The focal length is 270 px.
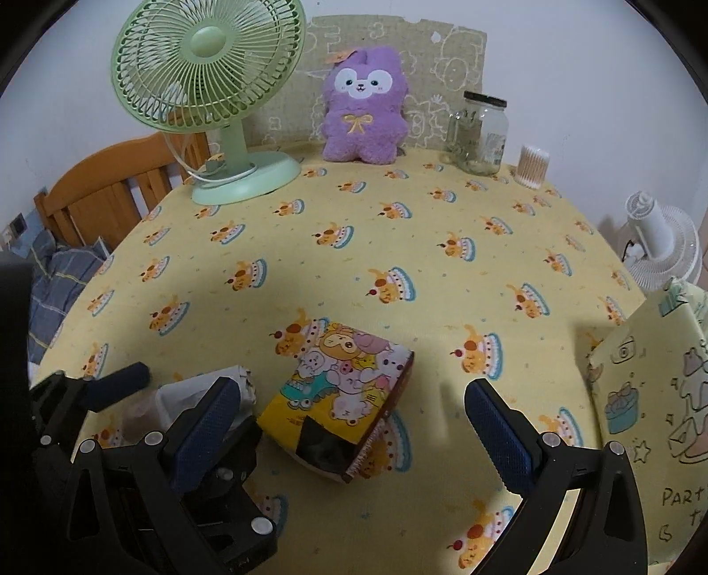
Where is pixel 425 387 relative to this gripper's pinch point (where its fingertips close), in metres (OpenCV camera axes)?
(0.041, 0.012, 0.019)

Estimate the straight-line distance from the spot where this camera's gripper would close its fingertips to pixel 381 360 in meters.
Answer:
0.02

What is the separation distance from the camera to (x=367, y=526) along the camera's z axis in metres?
0.10

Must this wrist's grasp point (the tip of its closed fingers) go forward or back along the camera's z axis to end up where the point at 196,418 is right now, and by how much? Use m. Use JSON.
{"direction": "back", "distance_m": 0.052}

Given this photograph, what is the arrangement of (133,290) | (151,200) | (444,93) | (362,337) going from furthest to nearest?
1. (151,200)
2. (444,93)
3. (133,290)
4. (362,337)

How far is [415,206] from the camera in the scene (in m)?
0.29

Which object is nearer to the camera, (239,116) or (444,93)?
(239,116)

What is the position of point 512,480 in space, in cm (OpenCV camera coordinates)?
(5.1, 5.6, 6.2)

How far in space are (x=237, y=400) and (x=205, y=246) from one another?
20.1 centimetres

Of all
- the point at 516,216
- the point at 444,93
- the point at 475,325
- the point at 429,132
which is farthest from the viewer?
the point at 429,132

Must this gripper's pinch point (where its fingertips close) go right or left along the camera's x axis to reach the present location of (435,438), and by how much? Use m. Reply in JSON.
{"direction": "right", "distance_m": 0.043}

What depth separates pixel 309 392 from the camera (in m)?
0.12

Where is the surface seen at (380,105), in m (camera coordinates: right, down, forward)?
(0.043, -0.296, 0.330)

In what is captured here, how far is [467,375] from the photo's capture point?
0.15m

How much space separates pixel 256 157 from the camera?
37.3 cm

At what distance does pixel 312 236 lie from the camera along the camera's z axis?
0.25m

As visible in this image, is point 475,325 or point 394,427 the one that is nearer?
point 394,427

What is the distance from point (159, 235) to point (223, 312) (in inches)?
7.47

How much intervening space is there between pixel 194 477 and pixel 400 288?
17.7 centimetres

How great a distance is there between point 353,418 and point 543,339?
0.15 m

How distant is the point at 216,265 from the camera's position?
0.740ft

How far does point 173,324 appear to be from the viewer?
0.18 metres

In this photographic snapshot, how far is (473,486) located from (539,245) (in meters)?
0.26

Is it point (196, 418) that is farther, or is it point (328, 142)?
point (328, 142)

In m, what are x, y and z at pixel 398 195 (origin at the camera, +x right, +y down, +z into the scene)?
(0.056, -0.131, 0.308)

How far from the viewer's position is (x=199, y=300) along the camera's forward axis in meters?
0.20

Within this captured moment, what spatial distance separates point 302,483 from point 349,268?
0.16 metres
